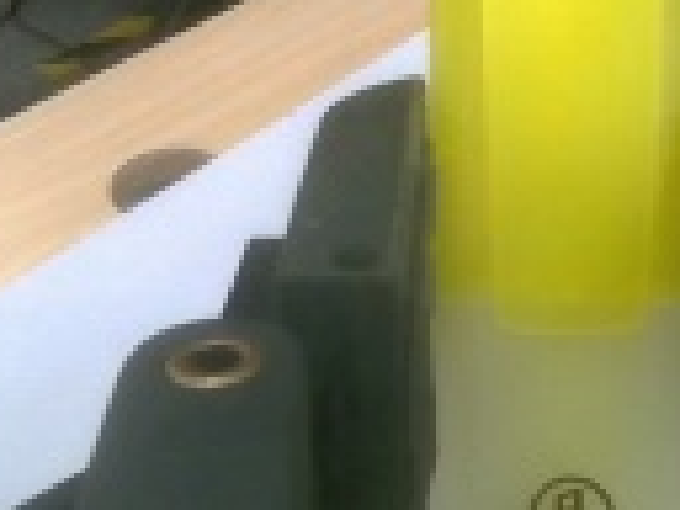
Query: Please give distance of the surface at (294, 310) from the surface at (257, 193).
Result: About 36.8 cm, straight-line.
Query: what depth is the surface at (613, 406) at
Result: I'd say 8.7 cm.
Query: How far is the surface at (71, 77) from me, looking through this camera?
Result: The surface at (71, 77) sits about 168.7 cm away.
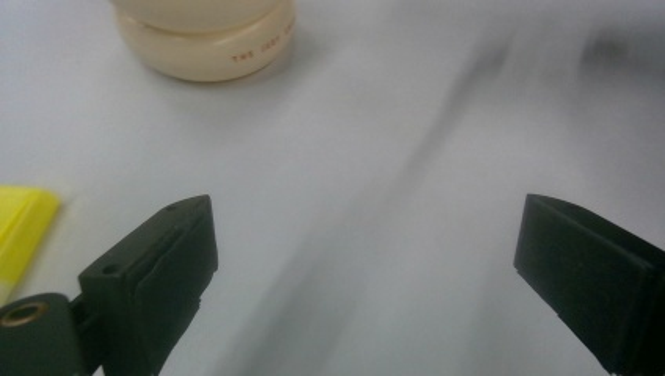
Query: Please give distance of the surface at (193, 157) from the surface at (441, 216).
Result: About 12.9 cm, straight-line.
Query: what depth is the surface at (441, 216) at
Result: I'd say 17.0 cm.
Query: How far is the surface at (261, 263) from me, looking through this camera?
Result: The surface at (261, 263) sits about 15.1 cm away.
